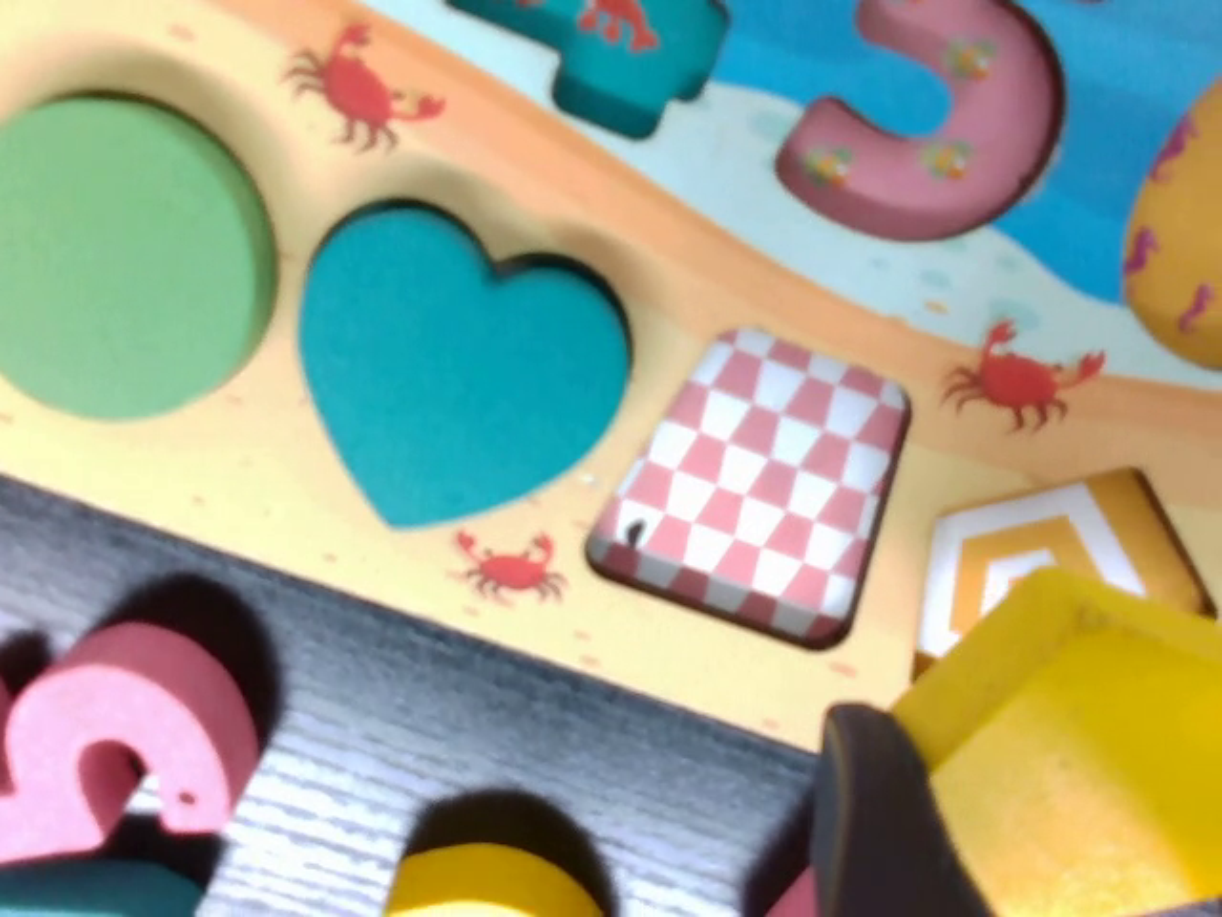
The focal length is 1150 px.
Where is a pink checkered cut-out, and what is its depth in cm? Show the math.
Location: (755, 488)
Edge pixels: (709, 609), (802, 348)
Size in pixels = sqrt((802 - 709)^2 + (609 - 348)^2) = 277 px
Actual size: about 3.4 cm
Depth = focal length * actual size / size in pixels = 1150 * 3.4 / 277 = 14.1 cm
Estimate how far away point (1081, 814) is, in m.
0.11
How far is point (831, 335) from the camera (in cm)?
13.0
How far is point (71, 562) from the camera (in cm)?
14.6
